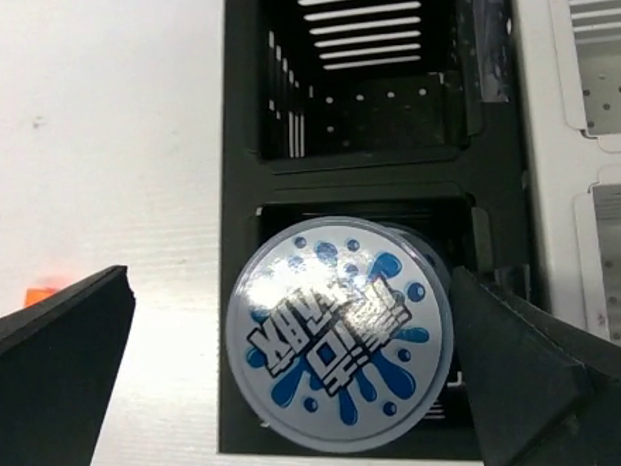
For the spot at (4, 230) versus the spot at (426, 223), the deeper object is the spot at (4, 230).
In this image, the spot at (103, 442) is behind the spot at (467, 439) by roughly 159 mm.
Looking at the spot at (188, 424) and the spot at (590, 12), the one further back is the spot at (188, 424).
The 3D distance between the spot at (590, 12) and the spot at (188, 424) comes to 298 mm.
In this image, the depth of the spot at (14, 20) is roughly 393 mm.
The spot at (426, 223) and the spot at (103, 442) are 246 mm apart.
